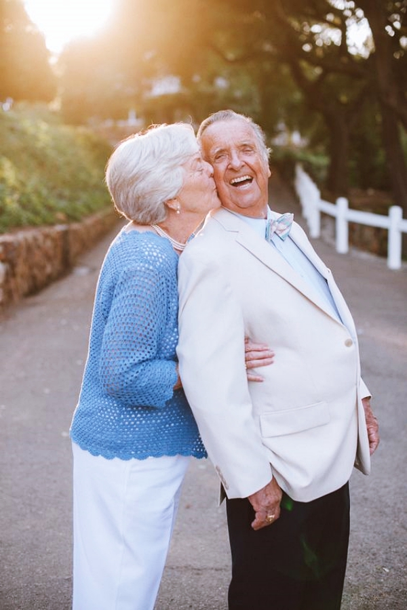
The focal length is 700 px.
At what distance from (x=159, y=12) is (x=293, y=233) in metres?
17.0

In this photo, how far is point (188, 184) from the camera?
8.05ft

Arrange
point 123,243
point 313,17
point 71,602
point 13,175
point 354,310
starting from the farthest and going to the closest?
point 313,17 > point 13,175 > point 354,310 > point 71,602 > point 123,243

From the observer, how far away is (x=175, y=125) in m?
2.51

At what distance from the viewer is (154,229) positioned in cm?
249

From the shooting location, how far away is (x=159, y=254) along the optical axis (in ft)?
7.68

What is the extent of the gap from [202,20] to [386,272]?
1038cm

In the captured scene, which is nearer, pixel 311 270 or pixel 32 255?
pixel 311 270

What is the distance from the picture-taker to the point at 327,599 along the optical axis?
266 cm

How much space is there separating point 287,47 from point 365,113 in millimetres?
8577

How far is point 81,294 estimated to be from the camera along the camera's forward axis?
34.7ft

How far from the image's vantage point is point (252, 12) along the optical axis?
762 inches

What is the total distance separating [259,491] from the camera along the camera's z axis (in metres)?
2.32

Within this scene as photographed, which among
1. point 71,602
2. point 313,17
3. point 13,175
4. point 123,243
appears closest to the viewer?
point 123,243

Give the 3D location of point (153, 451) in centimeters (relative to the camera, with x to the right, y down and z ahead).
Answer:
(-17, 51, 244)

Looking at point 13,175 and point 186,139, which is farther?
point 13,175

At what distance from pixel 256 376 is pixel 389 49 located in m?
14.7

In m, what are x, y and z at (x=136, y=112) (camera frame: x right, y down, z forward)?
(-4.97, -14.37, 52.19)

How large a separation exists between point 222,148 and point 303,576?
1.64m

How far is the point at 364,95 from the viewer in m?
23.2

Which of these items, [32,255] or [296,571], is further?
[32,255]

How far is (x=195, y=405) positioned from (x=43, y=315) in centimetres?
717

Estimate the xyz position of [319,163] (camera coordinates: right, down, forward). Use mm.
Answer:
(5992, -7327, 36312)
